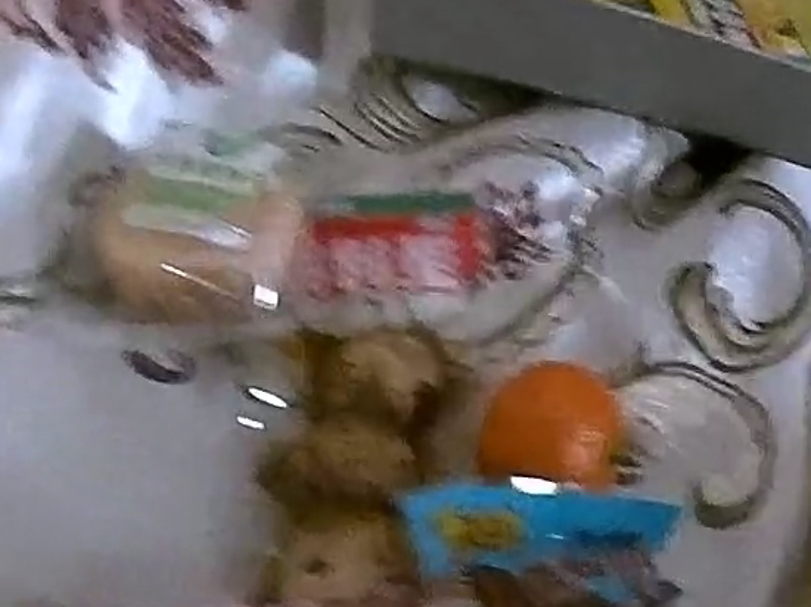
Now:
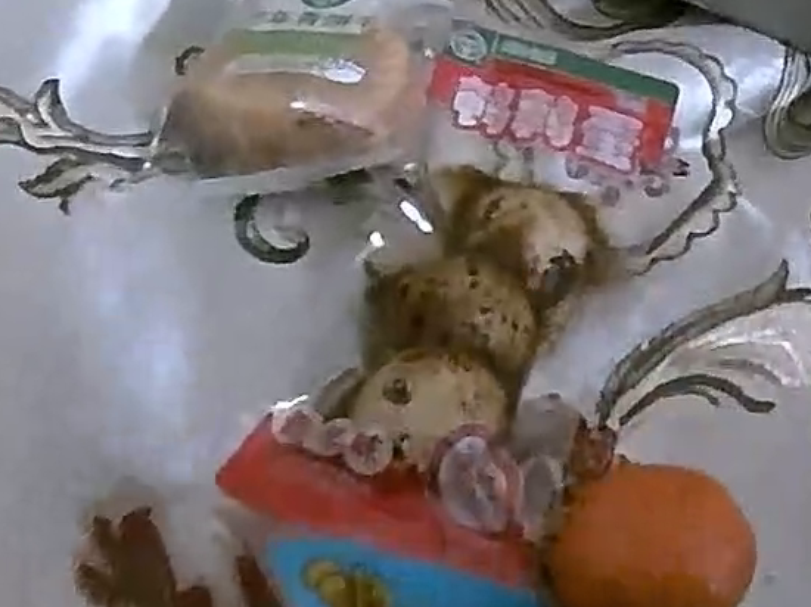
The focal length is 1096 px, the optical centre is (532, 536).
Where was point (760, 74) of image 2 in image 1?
[619, 155]
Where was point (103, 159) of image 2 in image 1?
[2, 300]
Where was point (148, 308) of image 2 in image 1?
[47, 437]
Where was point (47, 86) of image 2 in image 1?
out of view
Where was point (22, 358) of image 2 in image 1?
out of view
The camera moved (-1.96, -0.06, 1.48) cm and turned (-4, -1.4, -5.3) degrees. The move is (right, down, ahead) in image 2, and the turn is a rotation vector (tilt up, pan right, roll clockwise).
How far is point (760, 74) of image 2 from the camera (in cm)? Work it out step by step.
In image 1: (619, 155)
Lens distortion: too large to triangulate
Estimated depth ≈ 28.3 cm
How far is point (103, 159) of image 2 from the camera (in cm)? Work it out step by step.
In image 1: (2, 300)
Lens distortion: too large to triangulate
Estimated depth ≈ 21.2 cm
